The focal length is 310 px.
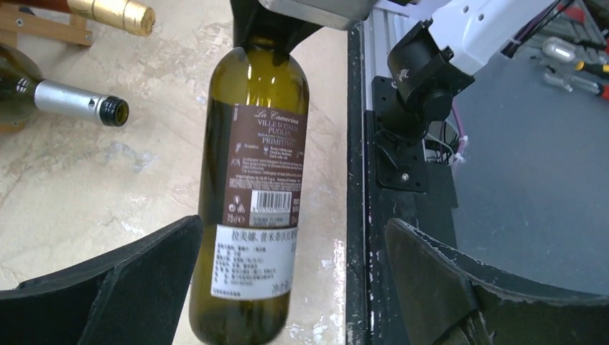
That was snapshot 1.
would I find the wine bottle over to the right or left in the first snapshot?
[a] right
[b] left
b
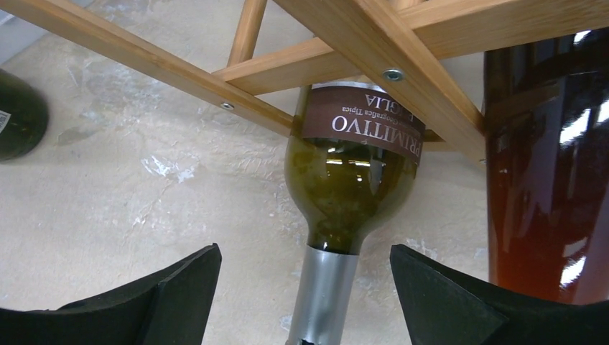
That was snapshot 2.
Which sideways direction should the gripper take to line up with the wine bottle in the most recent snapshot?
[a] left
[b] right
a
